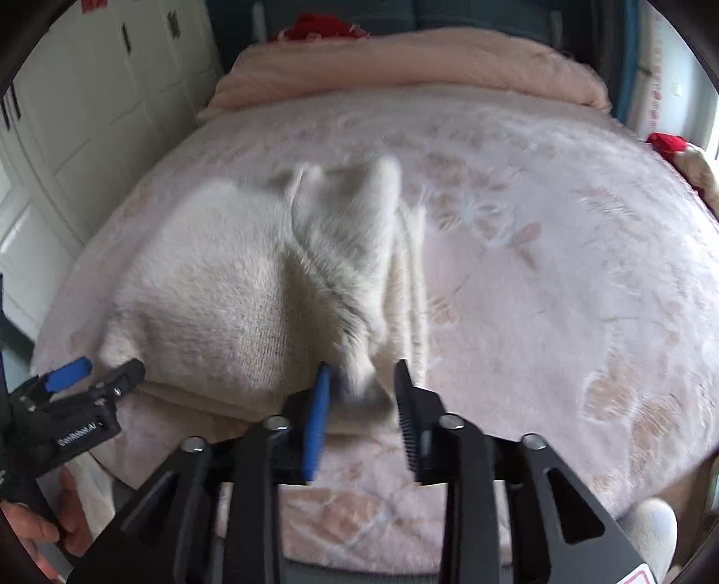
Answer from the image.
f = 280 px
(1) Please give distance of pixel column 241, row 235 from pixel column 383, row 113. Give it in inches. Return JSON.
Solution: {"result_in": 19.6}
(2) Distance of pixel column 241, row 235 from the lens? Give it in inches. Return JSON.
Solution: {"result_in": 7.8}
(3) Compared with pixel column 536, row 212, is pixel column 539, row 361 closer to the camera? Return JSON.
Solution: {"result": true}
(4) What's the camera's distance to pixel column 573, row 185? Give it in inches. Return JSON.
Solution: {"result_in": 12.3}
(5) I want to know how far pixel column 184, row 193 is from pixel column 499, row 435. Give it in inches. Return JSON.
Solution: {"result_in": 21.8}
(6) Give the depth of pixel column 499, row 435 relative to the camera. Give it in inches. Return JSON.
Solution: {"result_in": 6.1}
